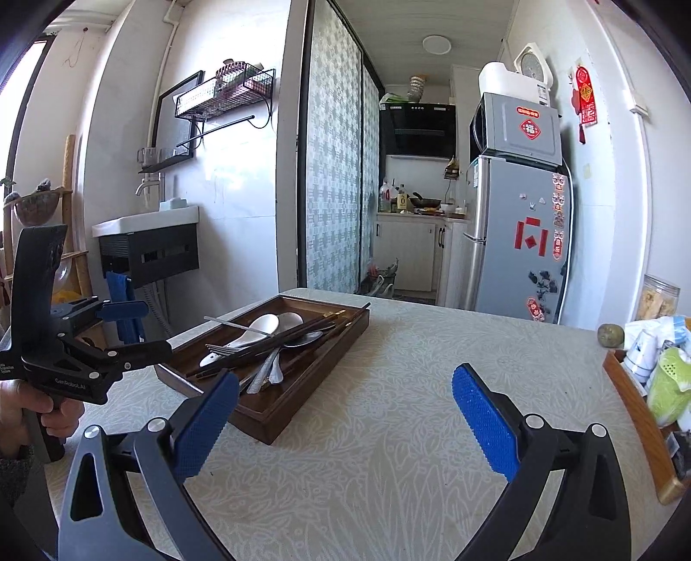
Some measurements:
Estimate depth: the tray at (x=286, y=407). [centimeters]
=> Approx. 21.6 centimeters
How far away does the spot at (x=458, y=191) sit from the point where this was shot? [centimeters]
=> Approx. 204.4 centimeters
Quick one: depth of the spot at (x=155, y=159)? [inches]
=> Approx. 34.5 inches
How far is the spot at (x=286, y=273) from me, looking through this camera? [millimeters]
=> Approx. 909 millimeters
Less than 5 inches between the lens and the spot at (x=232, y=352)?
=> No
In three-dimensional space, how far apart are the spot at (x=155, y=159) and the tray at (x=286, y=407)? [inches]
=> Approx. 49.9 inches
